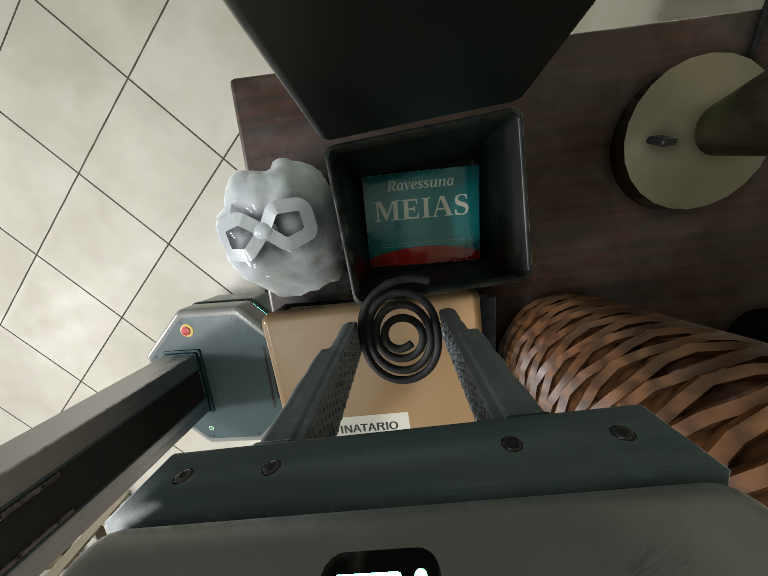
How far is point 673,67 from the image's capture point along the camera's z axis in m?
0.27

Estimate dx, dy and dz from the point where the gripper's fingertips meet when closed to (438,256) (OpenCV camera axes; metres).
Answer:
(0.050, -0.068, 0.100)

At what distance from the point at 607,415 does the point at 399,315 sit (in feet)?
0.46

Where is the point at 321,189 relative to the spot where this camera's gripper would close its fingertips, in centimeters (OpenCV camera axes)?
(-7.5, -13.1, 6.6)

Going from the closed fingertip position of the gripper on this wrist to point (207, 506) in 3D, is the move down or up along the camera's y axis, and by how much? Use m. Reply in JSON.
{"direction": "down", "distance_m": 0.016}

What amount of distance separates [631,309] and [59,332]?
2.07 metres

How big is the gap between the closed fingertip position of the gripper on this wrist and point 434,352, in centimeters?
3.1

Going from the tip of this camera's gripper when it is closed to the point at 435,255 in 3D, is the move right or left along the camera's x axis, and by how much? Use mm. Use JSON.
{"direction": "right", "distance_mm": 46}

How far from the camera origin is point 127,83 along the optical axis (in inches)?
40.77

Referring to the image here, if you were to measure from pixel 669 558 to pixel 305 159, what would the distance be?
0.37 m

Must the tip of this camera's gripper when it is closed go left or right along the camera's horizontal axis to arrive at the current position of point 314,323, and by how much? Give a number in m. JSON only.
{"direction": "left", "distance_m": 0.090}

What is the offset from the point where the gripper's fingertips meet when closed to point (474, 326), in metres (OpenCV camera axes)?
(0.086, 0.010, 0.088)

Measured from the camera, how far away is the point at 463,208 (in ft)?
0.96

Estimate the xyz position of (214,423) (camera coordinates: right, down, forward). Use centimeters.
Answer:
(-65.4, 52.3, 104.1)

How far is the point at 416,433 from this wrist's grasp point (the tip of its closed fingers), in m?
0.14

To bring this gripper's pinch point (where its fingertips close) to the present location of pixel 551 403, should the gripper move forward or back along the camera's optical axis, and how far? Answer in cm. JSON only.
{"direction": "forward", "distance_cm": 2.4}

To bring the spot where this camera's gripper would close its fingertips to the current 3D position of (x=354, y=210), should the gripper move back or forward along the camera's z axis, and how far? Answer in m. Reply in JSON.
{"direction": "forward", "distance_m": 0.086}

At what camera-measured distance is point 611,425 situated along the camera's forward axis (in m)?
0.06

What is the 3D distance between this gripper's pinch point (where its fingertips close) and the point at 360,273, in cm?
8.4

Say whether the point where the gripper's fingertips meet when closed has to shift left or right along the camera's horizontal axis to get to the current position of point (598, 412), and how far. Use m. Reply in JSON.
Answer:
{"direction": "right", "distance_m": 0.041}
